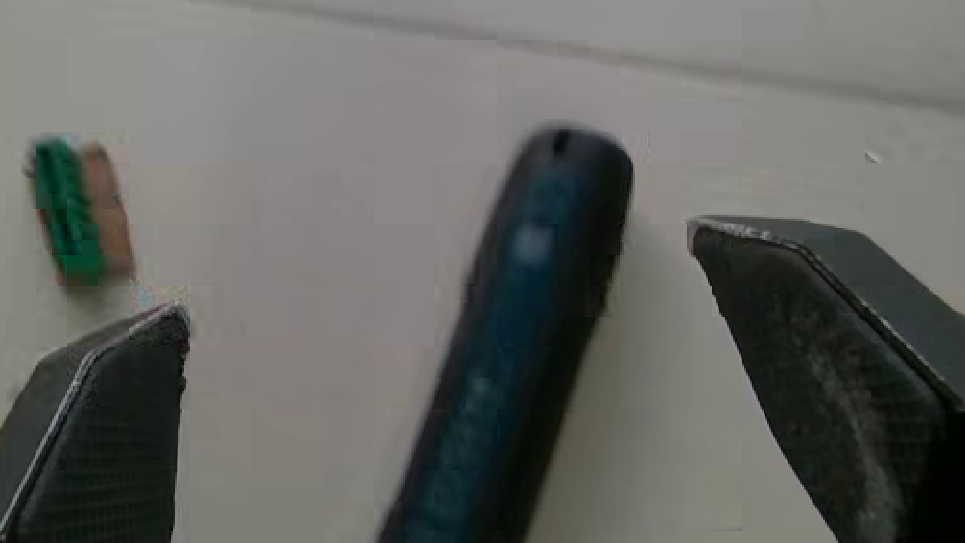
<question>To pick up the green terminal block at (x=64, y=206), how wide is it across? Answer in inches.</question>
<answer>0.5 in.</answer>
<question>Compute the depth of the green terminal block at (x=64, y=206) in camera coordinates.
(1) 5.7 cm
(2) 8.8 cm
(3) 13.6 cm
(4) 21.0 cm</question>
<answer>4</answer>
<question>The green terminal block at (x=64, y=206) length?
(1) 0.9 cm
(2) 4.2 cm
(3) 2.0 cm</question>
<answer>2</answer>
